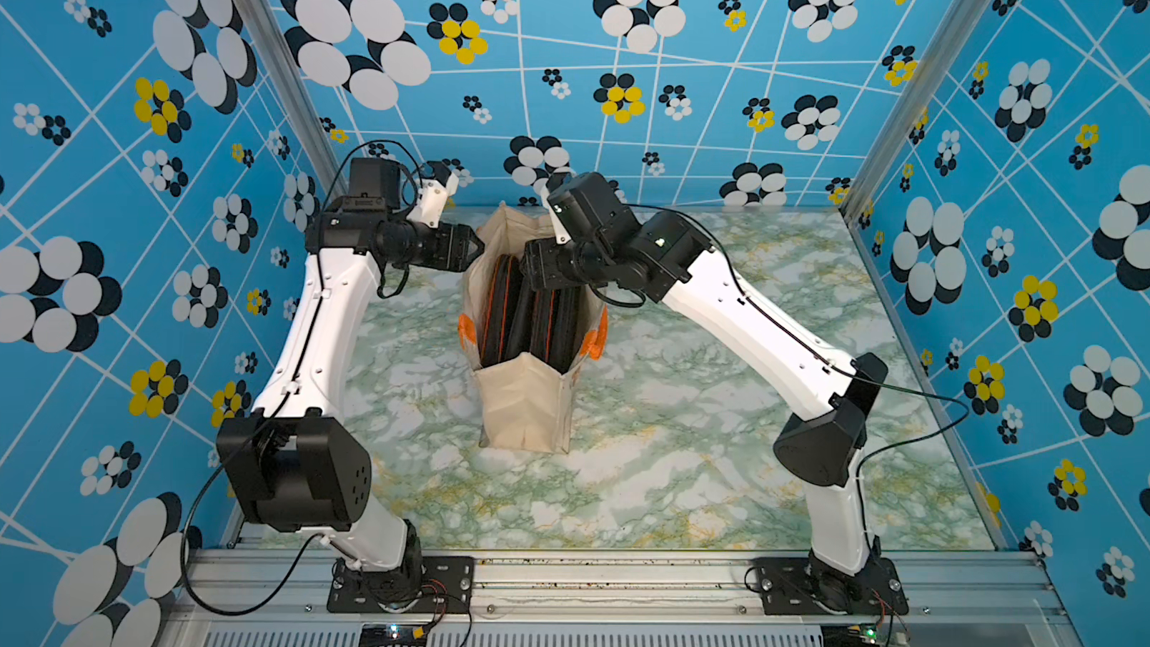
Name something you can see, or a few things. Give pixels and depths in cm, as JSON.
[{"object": "aluminium front rail frame", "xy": [261, 605], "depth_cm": 41.2}]
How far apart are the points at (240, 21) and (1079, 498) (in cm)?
144.7
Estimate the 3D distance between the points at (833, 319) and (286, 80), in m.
1.14
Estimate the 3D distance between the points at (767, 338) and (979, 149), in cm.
69.1
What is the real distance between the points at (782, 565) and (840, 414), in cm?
43.9
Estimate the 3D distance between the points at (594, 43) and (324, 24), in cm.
47.9
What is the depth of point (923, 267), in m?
1.02
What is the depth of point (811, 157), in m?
1.15
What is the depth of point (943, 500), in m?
0.83
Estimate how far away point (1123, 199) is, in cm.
65.5
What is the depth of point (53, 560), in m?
0.57
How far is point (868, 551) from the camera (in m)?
0.64
